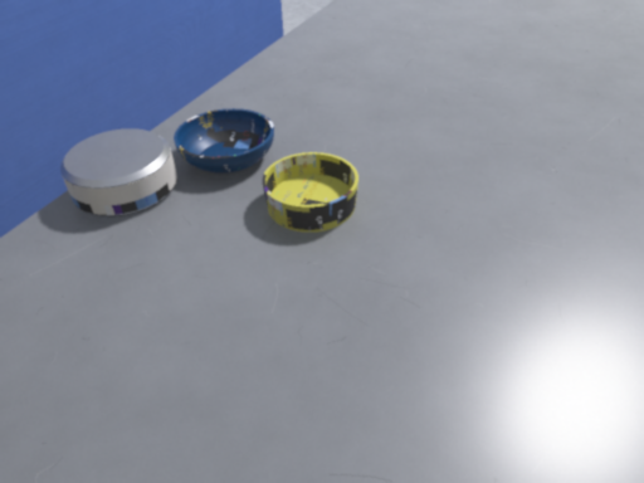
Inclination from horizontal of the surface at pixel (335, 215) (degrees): 85 deg
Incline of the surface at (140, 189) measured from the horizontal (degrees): 90 deg
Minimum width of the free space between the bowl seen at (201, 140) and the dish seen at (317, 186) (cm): 2.5cm
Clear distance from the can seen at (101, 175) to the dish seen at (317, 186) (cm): 7.9cm
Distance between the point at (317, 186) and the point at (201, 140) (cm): 13.2cm
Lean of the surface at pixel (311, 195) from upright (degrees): 90 deg
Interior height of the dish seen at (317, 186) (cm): 1.9cm
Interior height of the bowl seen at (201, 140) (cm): 2.4cm
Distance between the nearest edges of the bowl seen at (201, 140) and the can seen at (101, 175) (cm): 0.6cm
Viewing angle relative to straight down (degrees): 49 deg
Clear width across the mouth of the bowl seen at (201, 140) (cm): 8.1cm
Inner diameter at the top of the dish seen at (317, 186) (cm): 6.9cm
